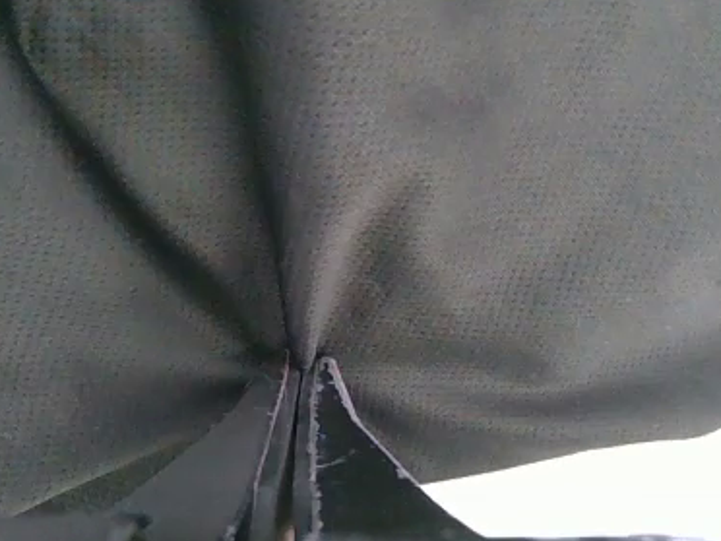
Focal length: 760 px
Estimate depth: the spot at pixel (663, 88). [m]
0.134 m
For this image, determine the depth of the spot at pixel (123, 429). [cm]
13.8 cm
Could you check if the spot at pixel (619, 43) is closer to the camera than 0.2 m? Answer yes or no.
yes
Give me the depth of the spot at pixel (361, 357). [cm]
14.3 cm
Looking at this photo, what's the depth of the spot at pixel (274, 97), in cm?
11.7 cm
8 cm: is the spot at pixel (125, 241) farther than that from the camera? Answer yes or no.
yes
